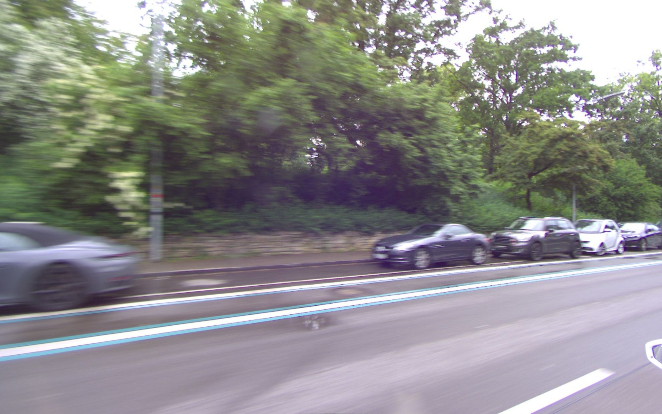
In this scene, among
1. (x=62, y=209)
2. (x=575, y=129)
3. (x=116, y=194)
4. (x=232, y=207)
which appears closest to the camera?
(x=116, y=194)

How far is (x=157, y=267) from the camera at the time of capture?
27.0 feet

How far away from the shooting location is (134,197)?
8.10 meters

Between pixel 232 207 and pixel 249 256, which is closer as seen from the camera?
pixel 249 256

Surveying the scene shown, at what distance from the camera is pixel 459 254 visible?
10517 mm

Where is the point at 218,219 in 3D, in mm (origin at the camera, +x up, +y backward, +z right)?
(-295, -10740, -3646)

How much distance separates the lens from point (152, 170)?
9659mm

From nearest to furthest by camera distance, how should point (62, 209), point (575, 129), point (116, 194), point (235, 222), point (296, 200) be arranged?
point (116, 194)
point (62, 209)
point (235, 222)
point (296, 200)
point (575, 129)

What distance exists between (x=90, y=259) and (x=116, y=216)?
15.6 feet

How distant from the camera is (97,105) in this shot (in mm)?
8675

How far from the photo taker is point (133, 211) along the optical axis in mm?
8166

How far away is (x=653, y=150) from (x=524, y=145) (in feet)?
78.7

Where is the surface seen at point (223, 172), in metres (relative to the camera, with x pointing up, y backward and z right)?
(1.18, -11.26, -3.66)

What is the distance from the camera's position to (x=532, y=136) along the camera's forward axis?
760 inches

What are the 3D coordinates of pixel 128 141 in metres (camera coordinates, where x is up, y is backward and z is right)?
(1.85, -9.60, -5.81)

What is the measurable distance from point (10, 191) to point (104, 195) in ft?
6.77

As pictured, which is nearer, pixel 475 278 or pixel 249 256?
pixel 475 278

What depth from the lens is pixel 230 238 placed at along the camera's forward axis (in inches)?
437

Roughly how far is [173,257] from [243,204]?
2.68 meters

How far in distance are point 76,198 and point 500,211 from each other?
1816cm

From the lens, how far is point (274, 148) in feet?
38.9

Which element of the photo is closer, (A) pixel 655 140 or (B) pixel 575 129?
(B) pixel 575 129

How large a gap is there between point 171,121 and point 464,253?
9258 millimetres
